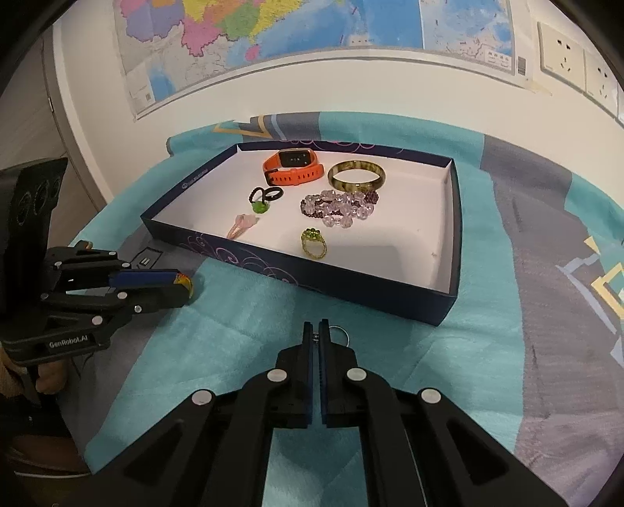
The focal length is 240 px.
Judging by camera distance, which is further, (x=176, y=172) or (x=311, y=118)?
(x=176, y=172)

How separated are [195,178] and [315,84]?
238 millimetres

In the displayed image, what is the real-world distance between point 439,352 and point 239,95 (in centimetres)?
49.8

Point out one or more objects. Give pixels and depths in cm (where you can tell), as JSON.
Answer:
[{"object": "shallow navy cardboard tray", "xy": [351, 291], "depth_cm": 13.8}, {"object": "thin silver wire ring", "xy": [338, 334]}]

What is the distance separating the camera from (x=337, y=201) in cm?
21.2

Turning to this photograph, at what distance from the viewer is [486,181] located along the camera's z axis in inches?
8.24

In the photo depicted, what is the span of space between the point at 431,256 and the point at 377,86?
27.9cm

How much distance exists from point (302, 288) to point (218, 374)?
0.259 ft

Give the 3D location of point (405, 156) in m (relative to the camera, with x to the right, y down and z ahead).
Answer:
(0.102, -0.125, 0.230)

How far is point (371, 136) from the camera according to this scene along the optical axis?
1.019 ft

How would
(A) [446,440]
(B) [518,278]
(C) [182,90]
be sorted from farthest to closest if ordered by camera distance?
(C) [182,90]
(B) [518,278]
(A) [446,440]

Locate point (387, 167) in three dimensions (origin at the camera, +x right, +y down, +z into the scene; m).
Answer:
(0.085, -0.117, 0.246)

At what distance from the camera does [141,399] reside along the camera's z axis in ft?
0.375

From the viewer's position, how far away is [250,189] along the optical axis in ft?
0.851

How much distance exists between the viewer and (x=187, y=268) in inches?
7.55

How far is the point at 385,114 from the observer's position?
11.45 inches

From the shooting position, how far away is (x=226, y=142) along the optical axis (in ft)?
1.391

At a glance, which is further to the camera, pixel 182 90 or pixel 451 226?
pixel 182 90
